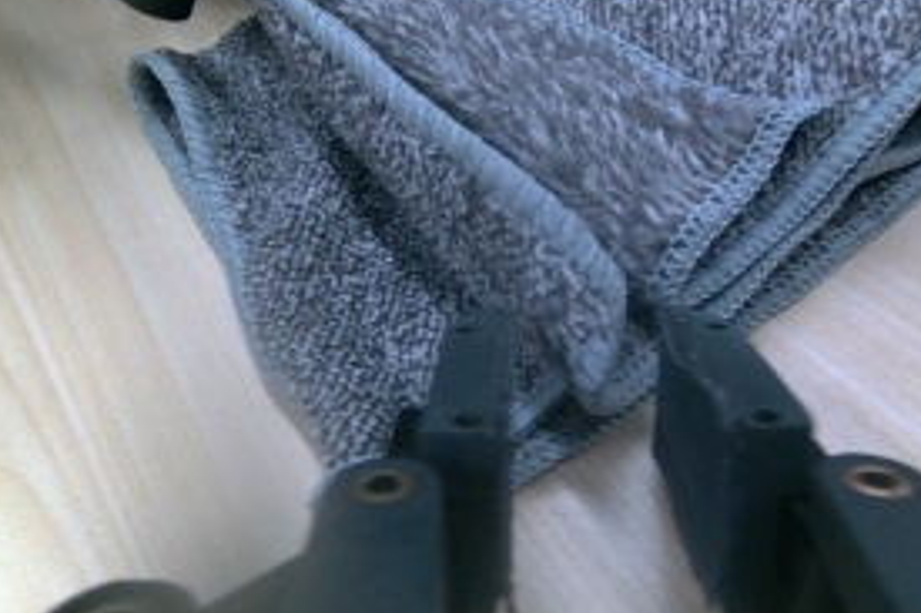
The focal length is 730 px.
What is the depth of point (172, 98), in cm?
17.4
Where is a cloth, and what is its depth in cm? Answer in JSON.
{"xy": [564, 122], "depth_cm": 11.8}
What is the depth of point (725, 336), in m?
0.089
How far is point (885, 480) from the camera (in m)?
0.069
